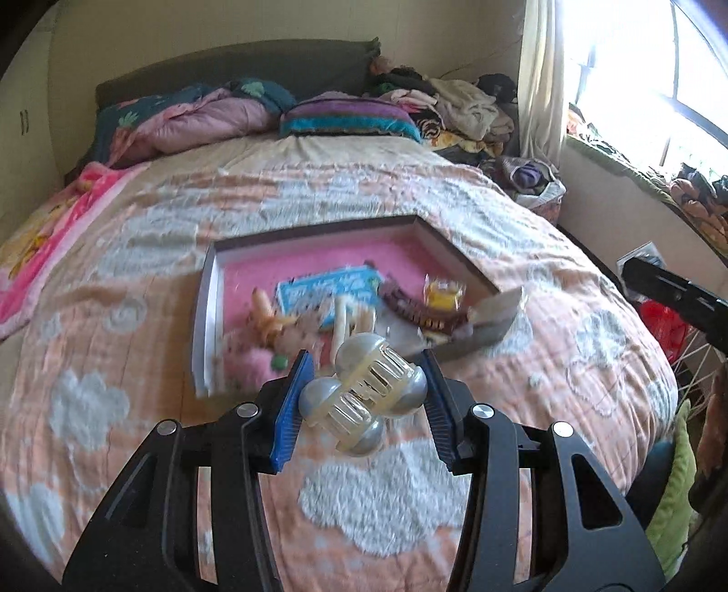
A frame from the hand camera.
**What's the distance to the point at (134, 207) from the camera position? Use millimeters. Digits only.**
482

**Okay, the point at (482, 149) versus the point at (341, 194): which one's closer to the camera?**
point at (341, 194)

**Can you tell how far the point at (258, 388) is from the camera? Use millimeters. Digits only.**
182

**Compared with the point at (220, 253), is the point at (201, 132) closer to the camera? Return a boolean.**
false

